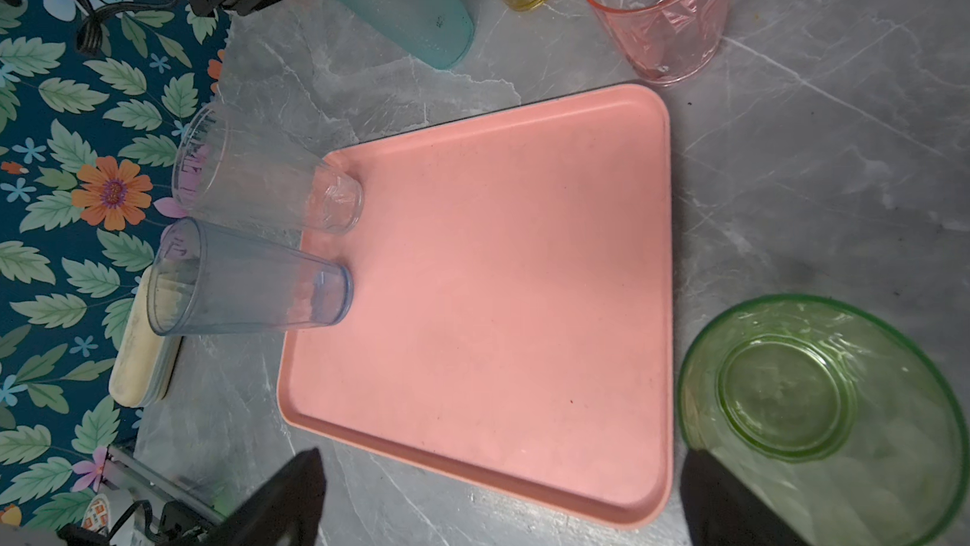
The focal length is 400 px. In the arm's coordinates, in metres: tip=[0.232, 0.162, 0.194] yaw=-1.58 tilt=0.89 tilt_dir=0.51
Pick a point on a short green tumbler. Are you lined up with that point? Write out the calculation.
Short green tumbler: at (822, 424)
Spot straight below the gripper: (647, 410)
Offset right in the picture: about 0.085 m
Offset up in the picture: about -0.002 m
Picture right, in the arm's axes = (cos(yaw), sin(yaw)) = (cos(-1.58), sin(-1.58)) = (-0.009, -1.000)
Picture up, in the arm's axes = (-sin(yaw), cos(yaw)) = (1.000, -0.009)
Move = offset right * picture right + offset up * picture up = 0.085 * (-0.009, -1.000) + (-0.002) * (1.000, -0.009) = (-0.003, -0.085) m
Goal = tip + move = (0.232, 0.162) + (-0.003, -0.085) = (0.229, 0.077) m
Length of the move = sqrt((-0.003)^2 + (-0.085)^2) = 0.085 m
Lined up (within 0.02 m)? 0.085 >= 0.02, so no
